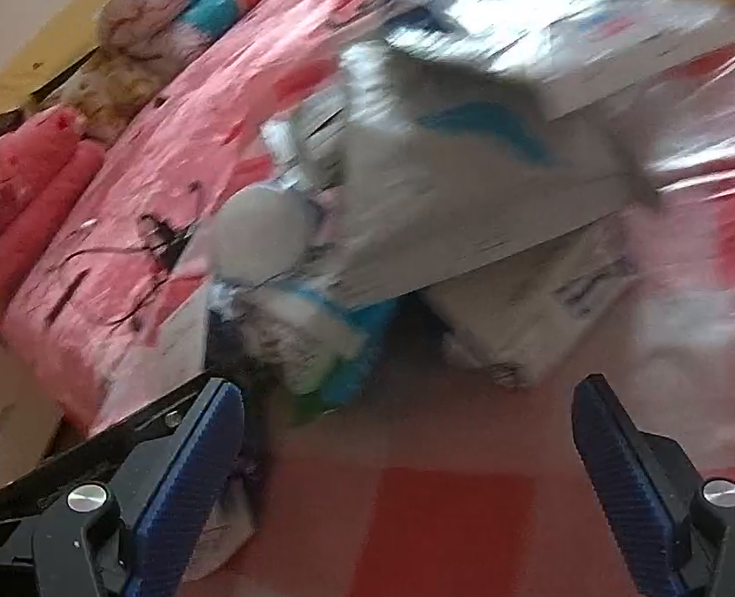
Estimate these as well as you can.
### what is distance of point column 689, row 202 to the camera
0.163 meters.

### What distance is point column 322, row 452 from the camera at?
0.207 meters.

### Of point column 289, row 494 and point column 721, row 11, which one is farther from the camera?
Point column 289, row 494.

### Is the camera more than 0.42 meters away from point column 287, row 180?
Nope.

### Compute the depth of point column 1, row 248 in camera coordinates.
1.414 meters.

